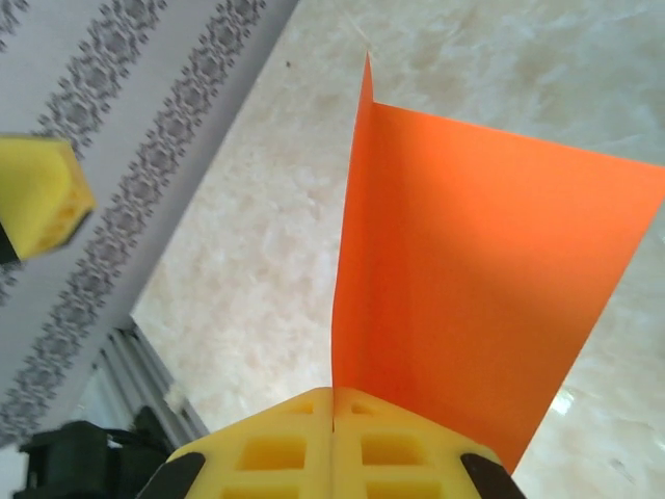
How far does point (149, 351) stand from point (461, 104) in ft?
1.783

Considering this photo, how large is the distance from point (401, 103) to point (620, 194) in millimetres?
412

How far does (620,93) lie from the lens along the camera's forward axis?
315mm

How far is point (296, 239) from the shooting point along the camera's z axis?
0.492m

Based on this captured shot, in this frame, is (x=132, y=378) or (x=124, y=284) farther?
(x=124, y=284)

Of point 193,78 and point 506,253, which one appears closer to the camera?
point 506,253

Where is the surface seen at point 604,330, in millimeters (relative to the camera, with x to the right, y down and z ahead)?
(180, 50, 269)

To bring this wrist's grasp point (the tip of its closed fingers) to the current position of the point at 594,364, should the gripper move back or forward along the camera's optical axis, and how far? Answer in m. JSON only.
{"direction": "forward", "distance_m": 0.172}

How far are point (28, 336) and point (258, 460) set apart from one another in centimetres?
72.5

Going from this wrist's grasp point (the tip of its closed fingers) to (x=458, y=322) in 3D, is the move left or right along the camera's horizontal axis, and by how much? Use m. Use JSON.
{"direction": "right", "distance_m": 0.031}

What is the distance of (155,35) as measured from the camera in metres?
0.616

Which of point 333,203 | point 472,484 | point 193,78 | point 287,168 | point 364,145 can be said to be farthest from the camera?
point 193,78

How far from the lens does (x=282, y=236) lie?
0.511 m

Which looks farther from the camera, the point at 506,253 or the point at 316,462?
the point at 506,253

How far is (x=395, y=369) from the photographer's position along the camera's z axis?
0.354 ft

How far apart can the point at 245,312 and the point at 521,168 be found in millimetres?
450

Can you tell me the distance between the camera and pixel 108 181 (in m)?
0.633

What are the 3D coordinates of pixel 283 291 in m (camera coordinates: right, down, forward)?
(-0.058, 0.043, 0.474)

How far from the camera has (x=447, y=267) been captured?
0.327ft

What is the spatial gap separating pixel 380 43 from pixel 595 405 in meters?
0.465

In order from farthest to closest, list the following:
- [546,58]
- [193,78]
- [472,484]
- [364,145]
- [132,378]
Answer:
1. [193,78]
2. [132,378]
3. [546,58]
4. [364,145]
5. [472,484]

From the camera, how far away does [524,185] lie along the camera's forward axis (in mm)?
88

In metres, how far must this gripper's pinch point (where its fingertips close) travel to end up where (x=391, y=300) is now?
0.029

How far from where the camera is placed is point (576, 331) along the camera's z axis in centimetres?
9.2

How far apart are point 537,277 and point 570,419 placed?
226mm

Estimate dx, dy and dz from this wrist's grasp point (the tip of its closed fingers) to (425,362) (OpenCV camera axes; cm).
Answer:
(2.3, -0.7, 1.3)

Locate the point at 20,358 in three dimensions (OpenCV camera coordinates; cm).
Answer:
(-48.5, 16.1, 62.7)
